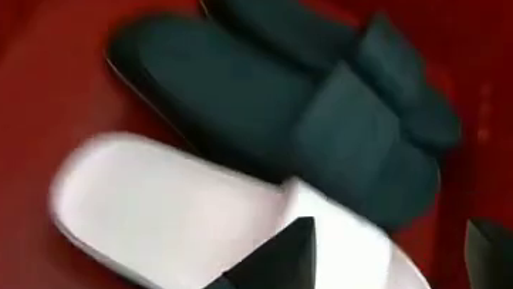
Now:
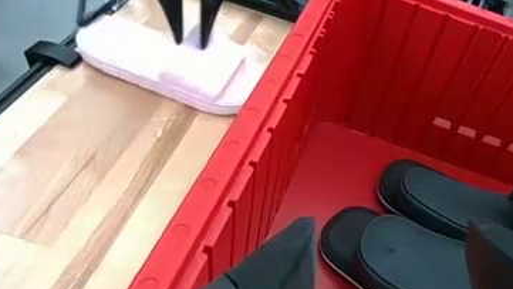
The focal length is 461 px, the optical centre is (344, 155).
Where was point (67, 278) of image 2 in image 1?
out of view
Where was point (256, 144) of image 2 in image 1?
out of view
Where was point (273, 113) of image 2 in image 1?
out of view
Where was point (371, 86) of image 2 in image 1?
out of view
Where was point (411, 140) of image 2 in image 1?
out of view
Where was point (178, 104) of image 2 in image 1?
out of view
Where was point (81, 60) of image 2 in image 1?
out of view
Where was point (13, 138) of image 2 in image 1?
out of view
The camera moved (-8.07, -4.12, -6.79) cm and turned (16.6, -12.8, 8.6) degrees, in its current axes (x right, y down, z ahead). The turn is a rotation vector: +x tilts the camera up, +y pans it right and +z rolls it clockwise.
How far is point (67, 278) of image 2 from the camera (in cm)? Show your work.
Match in image 1: out of view, so can't triangulate
Estimated depth ≈ 40.2 cm
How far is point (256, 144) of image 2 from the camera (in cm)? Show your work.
Match in image 1: out of view, so can't triangulate
Estimated depth ≈ 28.5 cm
